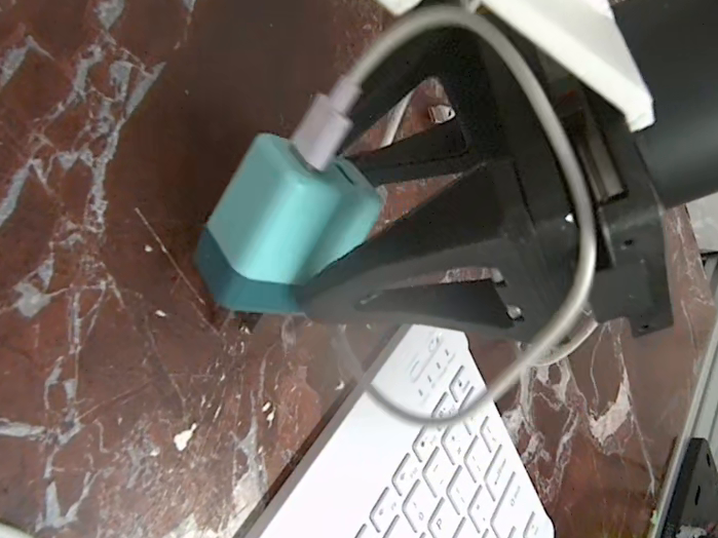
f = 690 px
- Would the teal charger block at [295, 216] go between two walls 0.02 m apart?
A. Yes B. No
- B
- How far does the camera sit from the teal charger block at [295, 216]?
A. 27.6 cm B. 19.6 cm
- B
